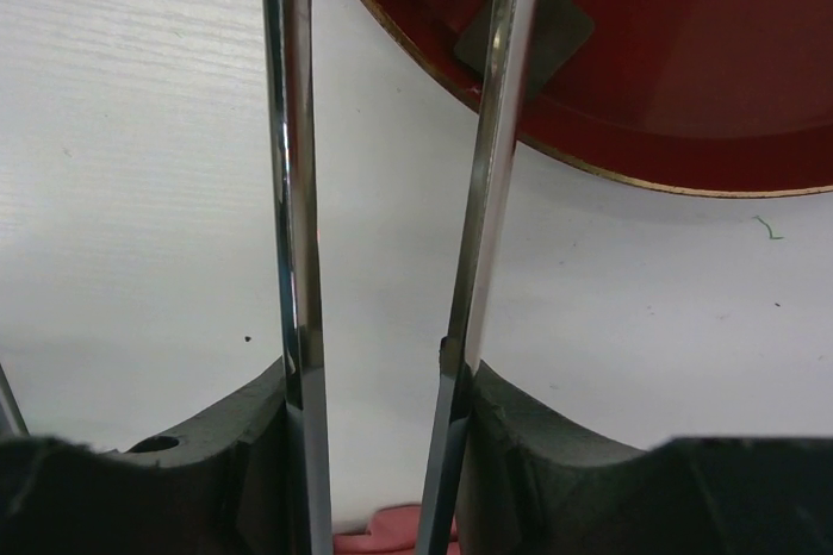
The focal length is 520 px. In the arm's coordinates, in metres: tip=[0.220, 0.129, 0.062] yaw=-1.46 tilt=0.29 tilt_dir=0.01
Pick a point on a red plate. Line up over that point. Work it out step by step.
Red plate: at (719, 98)
Spot straight below the gripper: (376, 248)
Offset right in the picture ≈ 0.109 m
Offset up in the picture ≈ 0.056 m
Picture right, in the arm's axes = (cos(yaw), sin(yaw)) = (cos(-1.46), sin(-1.46)) = (0.111, -0.994)
Picture up, in the arm's axes = (-sin(yaw), cos(yaw)) = (0.994, 0.111)
Move = offset right × picture right + offset up × picture up = 0.109 × (0.111, -0.994) + 0.056 × (0.994, 0.111) = (0.068, -0.102) m
New position = tip + move = (0.220, 0.129) + (0.068, -0.102) = (0.288, 0.027) m
Length of the move = √(0.068² + (-0.102)²) = 0.123 m
Lined up already (within 0.02 m)? 0.123 ≥ 0.02, so no
